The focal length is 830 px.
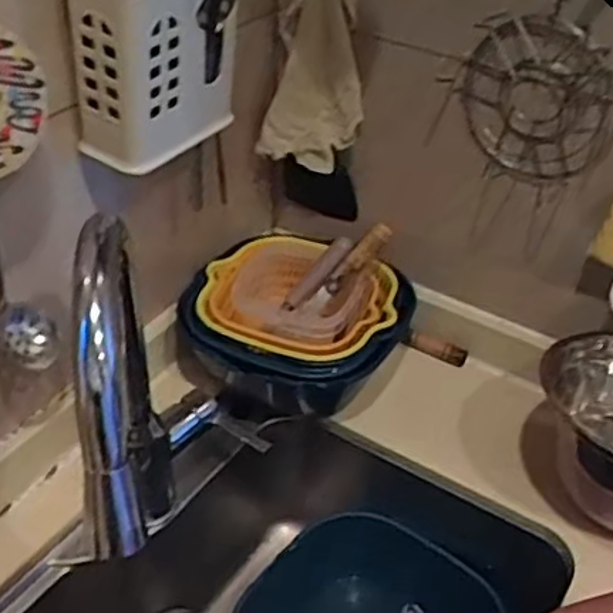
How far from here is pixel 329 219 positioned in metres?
1.004

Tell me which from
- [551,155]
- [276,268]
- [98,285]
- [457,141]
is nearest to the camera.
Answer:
[98,285]

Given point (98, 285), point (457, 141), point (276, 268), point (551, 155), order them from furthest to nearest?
point (276, 268) → point (457, 141) → point (551, 155) → point (98, 285)

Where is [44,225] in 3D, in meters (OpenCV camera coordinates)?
(-0.227, -0.070, 0.727)

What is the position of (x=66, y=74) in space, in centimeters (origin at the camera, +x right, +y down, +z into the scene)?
(-19.0, -18.3, 66.6)

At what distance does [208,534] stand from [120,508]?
1.591ft

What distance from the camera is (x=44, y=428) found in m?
0.794

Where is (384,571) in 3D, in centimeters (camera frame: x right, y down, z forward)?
(9.1, 30.7, 95.3)

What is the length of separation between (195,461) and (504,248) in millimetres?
395

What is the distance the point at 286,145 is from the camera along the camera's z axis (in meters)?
0.918

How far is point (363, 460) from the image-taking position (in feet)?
3.222

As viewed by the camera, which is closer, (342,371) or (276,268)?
(342,371)

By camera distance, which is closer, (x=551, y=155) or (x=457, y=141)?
(x=551, y=155)

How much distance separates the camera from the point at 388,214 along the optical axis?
979mm

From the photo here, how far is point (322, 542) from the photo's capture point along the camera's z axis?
0.941 meters

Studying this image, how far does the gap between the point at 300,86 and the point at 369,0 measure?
0.129m

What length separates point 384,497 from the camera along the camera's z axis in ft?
3.302

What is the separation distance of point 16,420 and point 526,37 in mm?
583

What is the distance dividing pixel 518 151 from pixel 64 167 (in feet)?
1.387

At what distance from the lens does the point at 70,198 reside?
0.732 meters

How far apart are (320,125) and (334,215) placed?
127 mm

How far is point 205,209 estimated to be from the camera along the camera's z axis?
84.1 centimetres

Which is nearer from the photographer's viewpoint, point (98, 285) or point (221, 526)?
point (98, 285)
